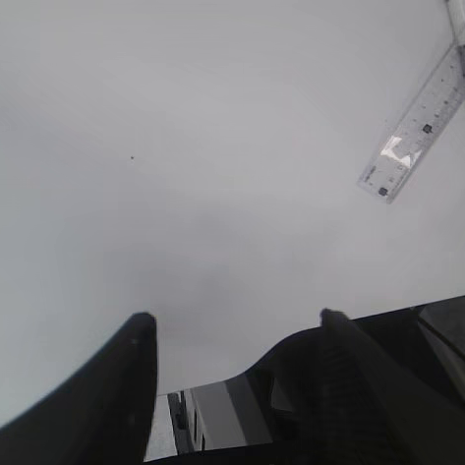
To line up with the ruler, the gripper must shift right.
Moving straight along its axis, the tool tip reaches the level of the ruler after 236 mm.
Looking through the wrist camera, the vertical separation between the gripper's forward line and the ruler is 38 mm up.
